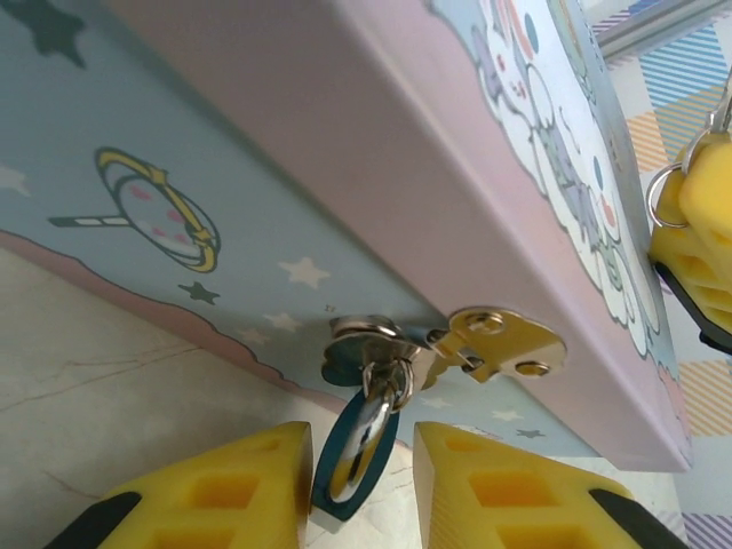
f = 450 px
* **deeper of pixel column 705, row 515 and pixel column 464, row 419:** pixel column 705, row 515
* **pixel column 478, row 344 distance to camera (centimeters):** 6.4
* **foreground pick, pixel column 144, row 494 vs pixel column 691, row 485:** pixel column 144, row 494
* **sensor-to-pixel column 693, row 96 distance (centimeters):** 61.0
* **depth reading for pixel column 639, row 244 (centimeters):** 12.0
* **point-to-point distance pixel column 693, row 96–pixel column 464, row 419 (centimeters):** 72.3
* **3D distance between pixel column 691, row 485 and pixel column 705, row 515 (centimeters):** 3.2
